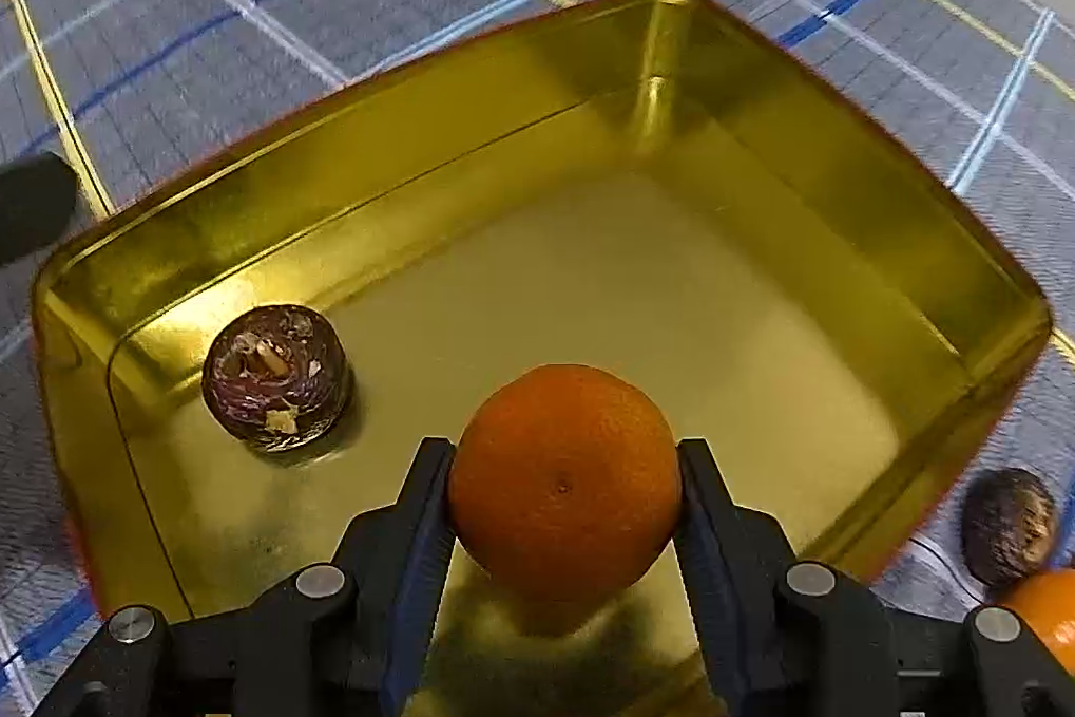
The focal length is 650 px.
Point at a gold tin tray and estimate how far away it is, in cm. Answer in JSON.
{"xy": [620, 186], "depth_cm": 22.1}
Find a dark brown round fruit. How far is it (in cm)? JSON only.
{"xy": [275, 376], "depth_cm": 15.1}
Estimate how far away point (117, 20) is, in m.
0.282
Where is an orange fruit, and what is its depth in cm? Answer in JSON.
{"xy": [562, 480], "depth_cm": 9.3}
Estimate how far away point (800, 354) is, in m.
0.190
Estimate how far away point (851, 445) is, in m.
0.174
